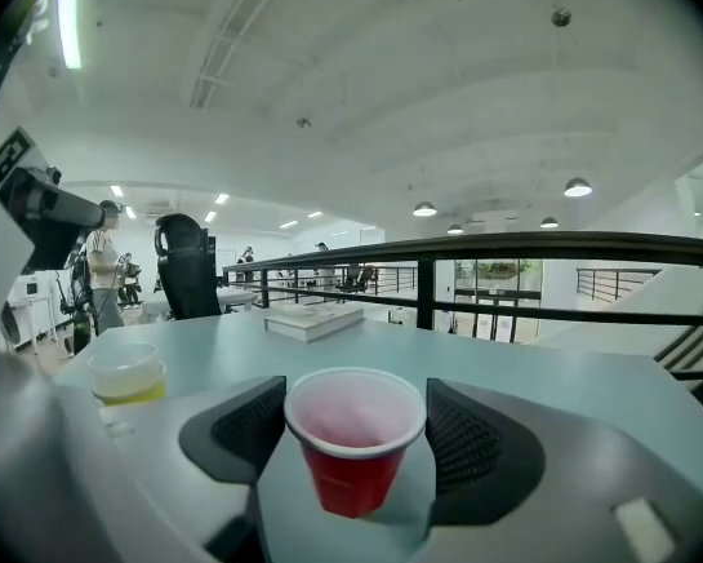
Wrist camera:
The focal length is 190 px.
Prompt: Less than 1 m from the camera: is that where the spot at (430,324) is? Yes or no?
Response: yes

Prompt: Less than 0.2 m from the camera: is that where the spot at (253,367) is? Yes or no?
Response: no

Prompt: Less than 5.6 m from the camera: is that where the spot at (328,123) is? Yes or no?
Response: yes

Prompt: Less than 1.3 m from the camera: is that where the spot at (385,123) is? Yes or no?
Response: no

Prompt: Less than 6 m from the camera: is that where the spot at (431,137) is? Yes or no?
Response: yes

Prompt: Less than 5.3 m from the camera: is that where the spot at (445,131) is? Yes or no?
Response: yes

